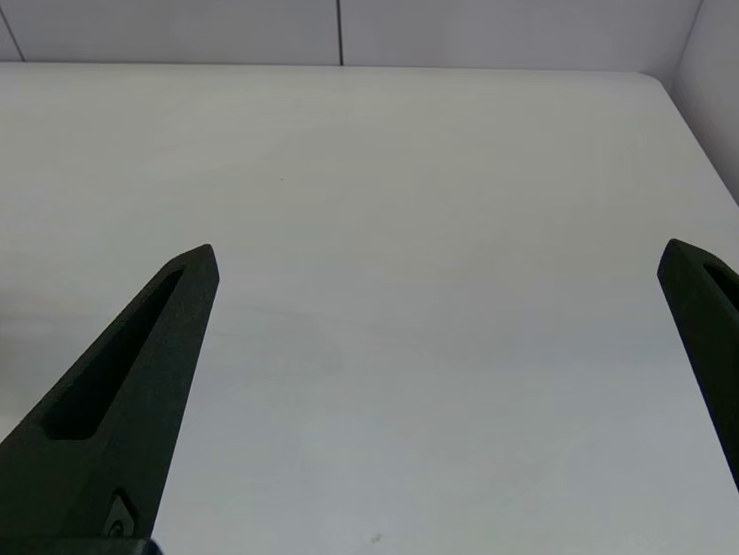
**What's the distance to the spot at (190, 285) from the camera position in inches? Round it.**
Depth: 4 inches.

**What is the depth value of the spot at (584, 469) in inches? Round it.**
Roughly 13 inches from the viewpoint.

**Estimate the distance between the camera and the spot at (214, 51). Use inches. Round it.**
Close to 28 inches.

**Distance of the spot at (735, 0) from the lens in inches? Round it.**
22 inches or so.

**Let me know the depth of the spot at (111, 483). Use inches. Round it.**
Around 3 inches.

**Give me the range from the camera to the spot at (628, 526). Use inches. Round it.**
The spot at (628, 526) sits about 12 inches away.

